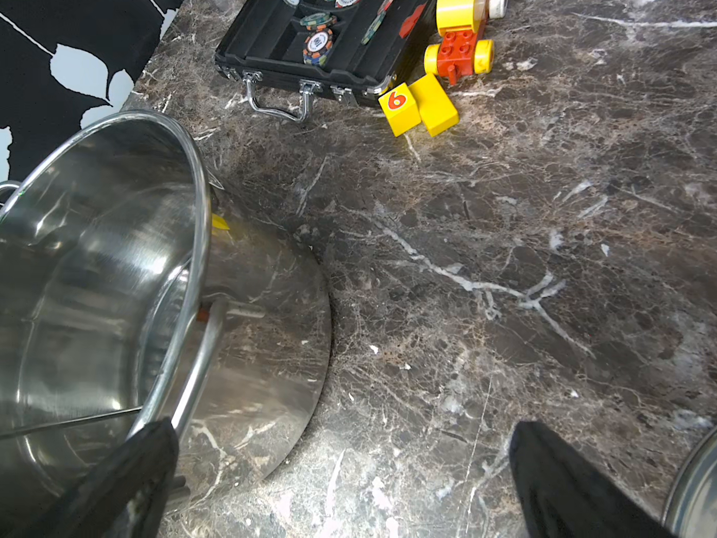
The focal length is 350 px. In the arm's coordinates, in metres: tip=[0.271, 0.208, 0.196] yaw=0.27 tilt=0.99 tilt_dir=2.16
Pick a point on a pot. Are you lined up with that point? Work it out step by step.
Pot: at (27, 427)
Spot straight below the gripper: (451, 428)
Gap right in the picture ≈ -0.313 m
Gap up in the picture ≈ -0.005 m
Picture right, in the arm's axes = (cos(yaw), sin(yaw)) = (cos(0.27), sin(0.27)) = (0.964, 0.267)
Picture up, in the arm's axes = (-sin(yaw), cos(yaw)) = (-0.267, 0.964)
Move = gap right * picture right + gap up * picture up = -0.313 * (0.964, 0.267) + (-0.005) * (-0.267, 0.964) = (-0.300, -0.088) m
New position = tip + move = (0.271, 0.208) + (-0.300, -0.088) = (-0.029, 0.120) m
Length of the move = sqrt((-0.300)^2 + (-0.088)^2) = 0.313 m
Lined up (within 0.02 m)? 0.313 >= 0.02, so no
